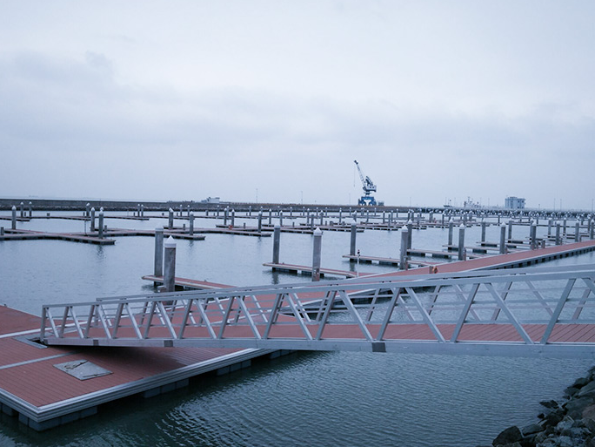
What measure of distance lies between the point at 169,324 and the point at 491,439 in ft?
19.6

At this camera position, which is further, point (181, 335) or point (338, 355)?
point (338, 355)

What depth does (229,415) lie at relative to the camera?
10.2 meters

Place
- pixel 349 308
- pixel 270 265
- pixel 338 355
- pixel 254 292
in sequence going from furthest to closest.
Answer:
pixel 270 265 → pixel 338 355 → pixel 254 292 → pixel 349 308

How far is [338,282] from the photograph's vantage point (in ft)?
31.2

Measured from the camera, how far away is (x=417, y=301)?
24.1ft

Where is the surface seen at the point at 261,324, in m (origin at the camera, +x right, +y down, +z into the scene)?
(-0.78, 2.21, 12.18)

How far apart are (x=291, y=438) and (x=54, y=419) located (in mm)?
3845

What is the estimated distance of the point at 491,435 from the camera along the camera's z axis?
9334mm

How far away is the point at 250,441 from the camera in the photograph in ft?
30.1

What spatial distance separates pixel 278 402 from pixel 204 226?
59509mm

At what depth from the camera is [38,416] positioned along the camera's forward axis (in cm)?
887

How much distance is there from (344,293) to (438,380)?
5130 mm

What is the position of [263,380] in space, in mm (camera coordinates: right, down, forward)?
(-738, 3387, 12053)

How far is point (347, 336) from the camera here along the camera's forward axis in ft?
32.1

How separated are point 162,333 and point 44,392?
8.78 ft

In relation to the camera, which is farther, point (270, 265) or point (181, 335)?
point (270, 265)

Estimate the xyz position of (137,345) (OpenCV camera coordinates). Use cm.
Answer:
(-306, 234, 1079)

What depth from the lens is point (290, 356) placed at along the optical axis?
13.6 meters

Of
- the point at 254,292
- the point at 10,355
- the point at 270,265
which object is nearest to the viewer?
the point at 254,292

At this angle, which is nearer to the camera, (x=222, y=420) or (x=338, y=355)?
(x=222, y=420)

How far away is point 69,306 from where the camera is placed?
11.9 metres

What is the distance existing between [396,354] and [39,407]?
26.7ft
